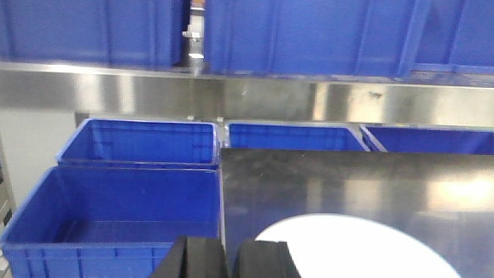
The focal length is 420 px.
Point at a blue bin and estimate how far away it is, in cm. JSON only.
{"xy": [103, 142], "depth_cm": 145.4}
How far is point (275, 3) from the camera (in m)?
0.574
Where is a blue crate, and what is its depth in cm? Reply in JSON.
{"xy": [361, 31], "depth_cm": 60.1}
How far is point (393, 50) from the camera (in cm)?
61.8
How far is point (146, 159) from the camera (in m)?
1.463
